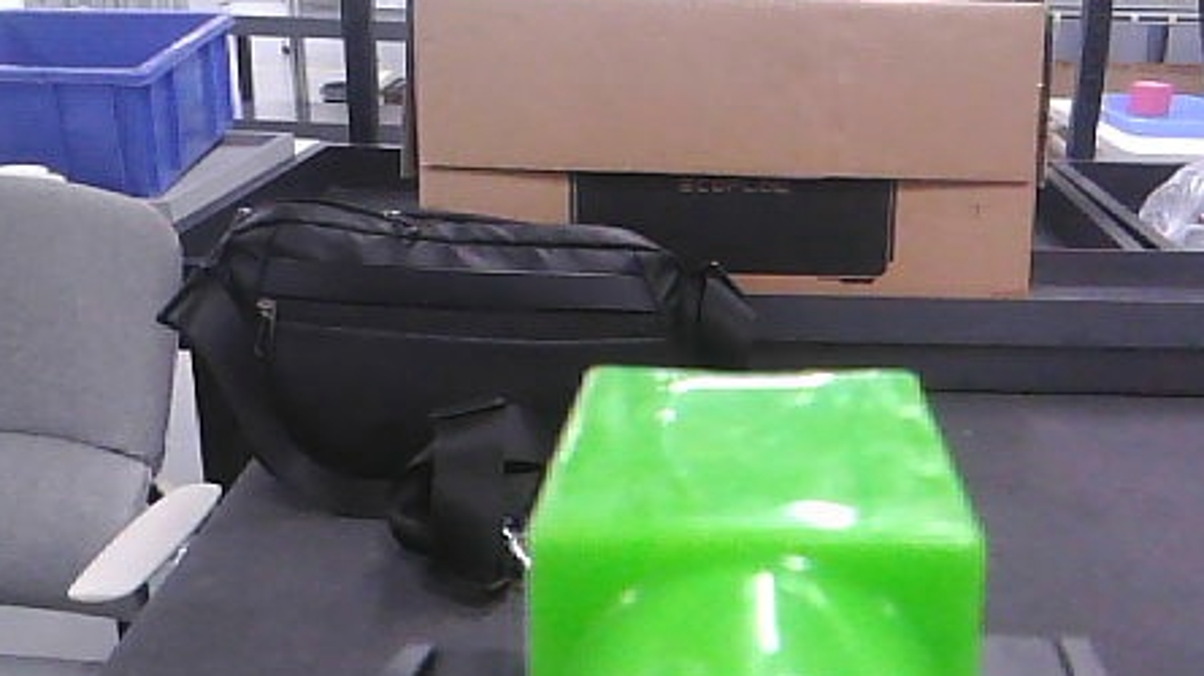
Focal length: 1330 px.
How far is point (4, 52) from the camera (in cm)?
175.6
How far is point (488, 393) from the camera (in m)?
0.826
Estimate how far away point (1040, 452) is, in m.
0.909
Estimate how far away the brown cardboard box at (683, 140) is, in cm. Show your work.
Physical span ≈ 44.4 cm
Edges: (419, 133), (1036, 150)
Span in the image = √((1036 - 419)² + (150 - 133)²) = 617 px
Distance = focal length × physical span / span in the image = 1330 × 44.4 / 617 = 95.7 cm
